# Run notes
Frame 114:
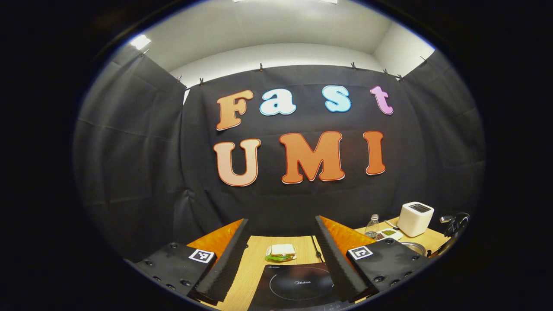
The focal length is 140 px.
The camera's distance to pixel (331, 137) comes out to 63 cm.
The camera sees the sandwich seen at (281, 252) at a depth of 43 cm.
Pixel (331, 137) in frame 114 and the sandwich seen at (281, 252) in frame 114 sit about 64 cm from each other.
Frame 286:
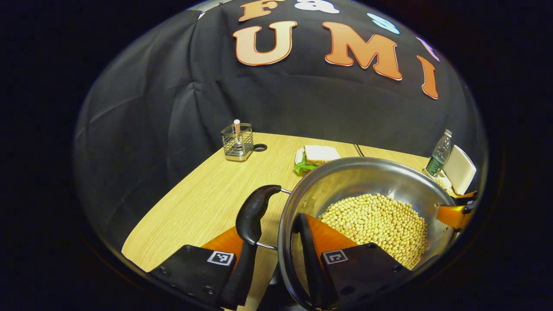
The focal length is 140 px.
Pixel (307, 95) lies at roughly 46 cm from the camera.
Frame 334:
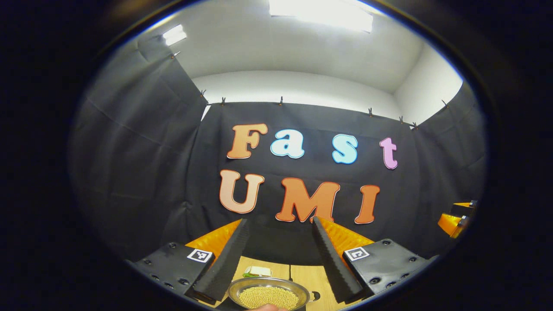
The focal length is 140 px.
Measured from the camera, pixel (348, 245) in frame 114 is 7 cm away.
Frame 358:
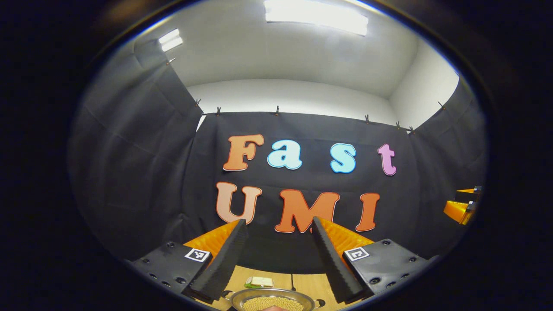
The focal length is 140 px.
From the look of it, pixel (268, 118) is 97 cm from the camera.
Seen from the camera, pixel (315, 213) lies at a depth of 62 cm.
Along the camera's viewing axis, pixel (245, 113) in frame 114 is 73 cm out.
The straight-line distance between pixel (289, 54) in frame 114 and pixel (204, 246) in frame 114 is 184 cm.
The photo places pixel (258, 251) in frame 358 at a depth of 58 cm.
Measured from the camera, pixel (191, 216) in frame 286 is 20 cm away.
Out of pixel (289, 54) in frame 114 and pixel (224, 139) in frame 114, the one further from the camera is pixel (289, 54) in frame 114.
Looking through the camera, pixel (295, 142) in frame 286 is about 51 cm away.
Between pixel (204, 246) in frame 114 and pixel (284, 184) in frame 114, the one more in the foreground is pixel (204, 246) in frame 114.
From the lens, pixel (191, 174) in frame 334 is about 78 cm away.
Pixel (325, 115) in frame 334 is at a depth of 85 cm.
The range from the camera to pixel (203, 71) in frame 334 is 201 cm.
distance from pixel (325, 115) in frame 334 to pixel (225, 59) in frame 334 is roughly 231 cm
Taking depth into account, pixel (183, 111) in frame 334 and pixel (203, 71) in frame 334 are 228 cm apart.
